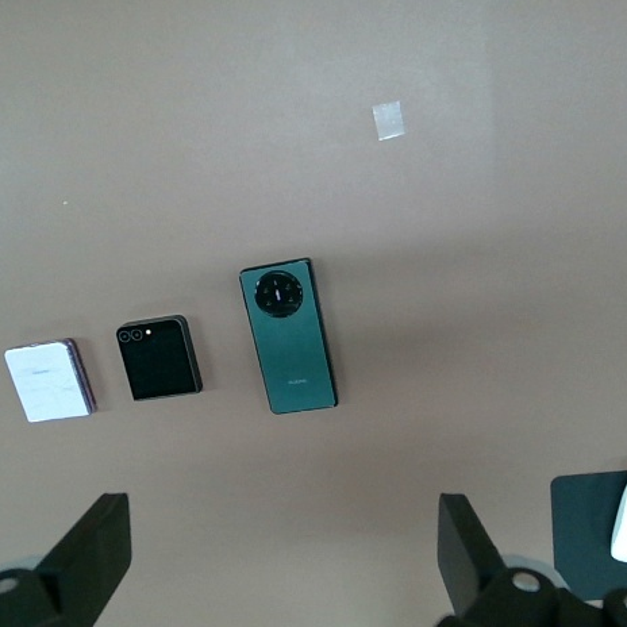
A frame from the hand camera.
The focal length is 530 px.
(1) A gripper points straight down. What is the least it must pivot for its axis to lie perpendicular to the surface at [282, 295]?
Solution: ~2°.
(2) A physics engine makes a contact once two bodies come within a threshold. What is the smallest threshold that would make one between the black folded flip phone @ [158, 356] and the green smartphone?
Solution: ~6.3 cm.
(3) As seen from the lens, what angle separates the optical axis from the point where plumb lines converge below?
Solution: ~17°.
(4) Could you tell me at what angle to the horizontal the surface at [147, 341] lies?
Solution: ~1°.
